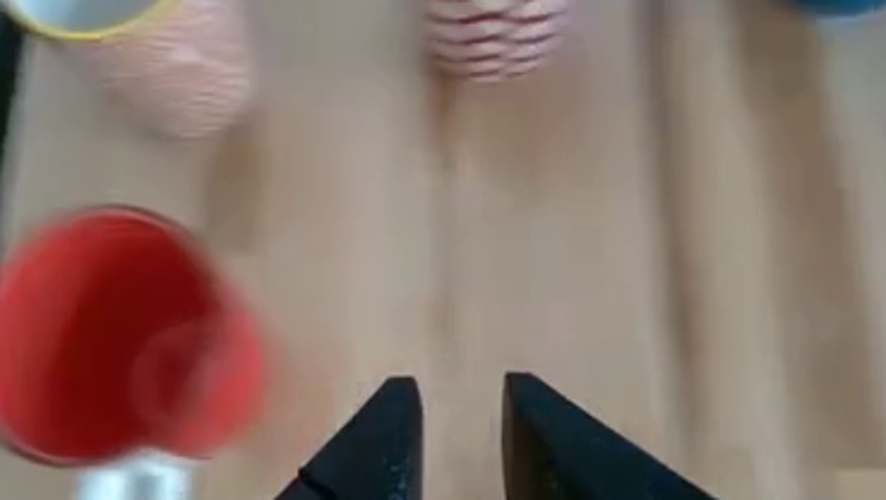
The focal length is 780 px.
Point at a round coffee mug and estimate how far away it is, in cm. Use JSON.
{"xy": [111, 349], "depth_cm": 32.2}
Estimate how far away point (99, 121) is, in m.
0.397
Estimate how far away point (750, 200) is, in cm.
35.0
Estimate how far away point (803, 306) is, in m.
0.334
